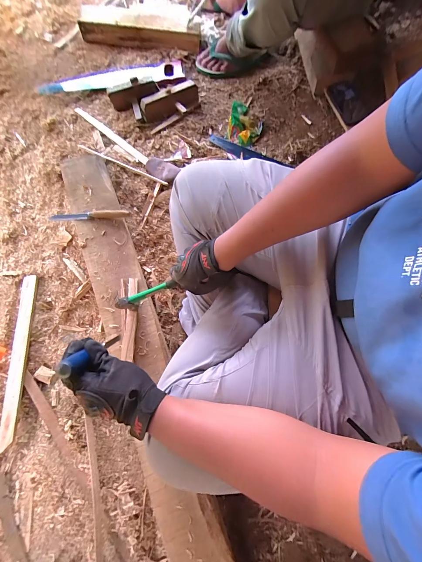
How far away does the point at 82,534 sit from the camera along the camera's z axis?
530mm

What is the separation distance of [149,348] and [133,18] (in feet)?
3.711

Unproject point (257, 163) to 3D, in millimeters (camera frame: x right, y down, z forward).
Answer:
(92, -234, 496)

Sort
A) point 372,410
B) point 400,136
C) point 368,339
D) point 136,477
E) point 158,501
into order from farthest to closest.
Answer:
1. point 136,477
2. point 158,501
3. point 372,410
4. point 368,339
5. point 400,136

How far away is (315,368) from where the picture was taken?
36.8 centimetres

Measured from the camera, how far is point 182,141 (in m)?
0.776

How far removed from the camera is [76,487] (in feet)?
1.814

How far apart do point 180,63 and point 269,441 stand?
3.693ft

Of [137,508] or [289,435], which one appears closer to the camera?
[289,435]

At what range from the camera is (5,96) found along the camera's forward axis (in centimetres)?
81.9

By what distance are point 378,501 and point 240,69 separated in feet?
3.803

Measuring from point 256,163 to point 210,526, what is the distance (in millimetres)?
727

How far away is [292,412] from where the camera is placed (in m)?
0.358

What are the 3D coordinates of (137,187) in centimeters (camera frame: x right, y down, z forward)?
(-21.5, -27.1, 72.3)

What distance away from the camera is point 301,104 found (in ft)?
2.682

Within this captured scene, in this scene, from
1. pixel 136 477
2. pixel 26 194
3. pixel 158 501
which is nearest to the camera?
pixel 158 501

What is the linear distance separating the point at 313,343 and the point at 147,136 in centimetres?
77.0

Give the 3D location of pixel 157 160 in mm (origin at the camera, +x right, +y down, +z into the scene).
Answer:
(-162, -363, 750)

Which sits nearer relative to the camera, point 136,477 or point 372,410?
point 372,410

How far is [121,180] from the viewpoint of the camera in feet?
2.396

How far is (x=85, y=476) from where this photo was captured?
0.549m

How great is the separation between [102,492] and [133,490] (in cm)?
6.6

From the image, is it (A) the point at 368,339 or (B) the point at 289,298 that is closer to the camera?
(A) the point at 368,339
